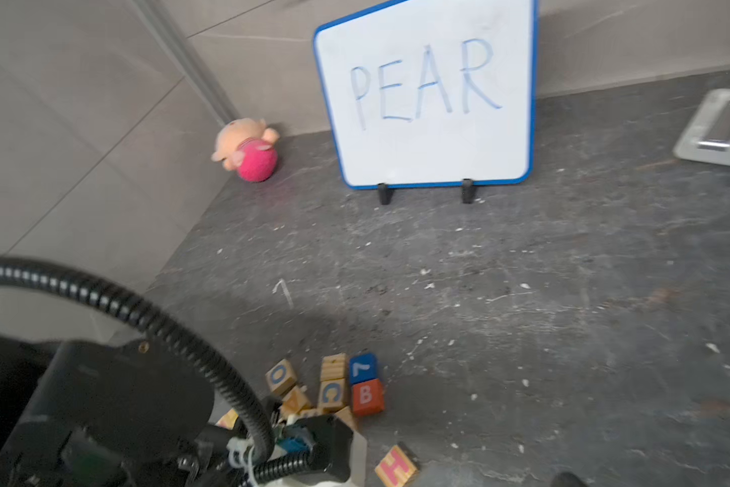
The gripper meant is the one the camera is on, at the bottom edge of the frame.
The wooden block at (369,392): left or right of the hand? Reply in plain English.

The lateral correction needed for the wooden block at (369,392) is to the left.

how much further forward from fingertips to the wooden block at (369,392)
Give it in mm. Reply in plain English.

The approach depth from the fingertips to the wooden block at (369,392) is about 221 mm.

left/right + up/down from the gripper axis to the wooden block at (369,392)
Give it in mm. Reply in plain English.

The alignment correction needed for the wooden block at (369,392) in the gripper's own frame is 29 mm to the left and 165 mm down.

